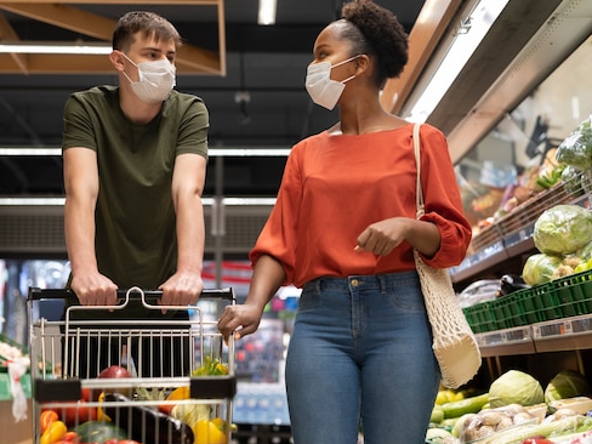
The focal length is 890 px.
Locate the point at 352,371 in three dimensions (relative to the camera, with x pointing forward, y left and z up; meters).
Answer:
(2.15, -0.14, -0.36)

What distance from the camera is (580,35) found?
4.28 metres

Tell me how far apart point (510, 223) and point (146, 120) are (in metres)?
2.28

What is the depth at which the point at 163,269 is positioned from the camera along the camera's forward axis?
2.57m

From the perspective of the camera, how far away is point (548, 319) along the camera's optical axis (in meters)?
3.10

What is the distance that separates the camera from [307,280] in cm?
227

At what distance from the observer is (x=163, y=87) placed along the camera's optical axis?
258 centimetres

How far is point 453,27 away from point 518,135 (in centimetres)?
167

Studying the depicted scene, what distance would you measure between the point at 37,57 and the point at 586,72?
5.49 meters

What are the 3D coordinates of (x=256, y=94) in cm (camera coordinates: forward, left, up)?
(1387, 61, 199)

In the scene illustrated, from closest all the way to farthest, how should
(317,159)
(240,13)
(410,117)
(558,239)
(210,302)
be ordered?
1. (317,159)
2. (558,239)
3. (410,117)
4. (240,13)
5. (210,302)

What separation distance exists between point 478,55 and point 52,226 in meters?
14.5

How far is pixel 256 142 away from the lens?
15.8m

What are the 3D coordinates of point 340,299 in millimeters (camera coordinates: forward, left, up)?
(2170, -108, -187)

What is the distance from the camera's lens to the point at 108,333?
2245 millimetres

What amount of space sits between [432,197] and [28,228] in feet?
52.9

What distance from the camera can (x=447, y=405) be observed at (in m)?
4.33

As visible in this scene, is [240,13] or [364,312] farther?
[240,13]

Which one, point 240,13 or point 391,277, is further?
point 240,13

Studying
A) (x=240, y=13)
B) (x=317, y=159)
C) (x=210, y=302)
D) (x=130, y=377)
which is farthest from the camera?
(x=210, y=302)

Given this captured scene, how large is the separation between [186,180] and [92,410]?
79cm

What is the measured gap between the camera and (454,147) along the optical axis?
573 cm

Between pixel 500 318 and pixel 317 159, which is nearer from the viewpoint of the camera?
pixel 317 159
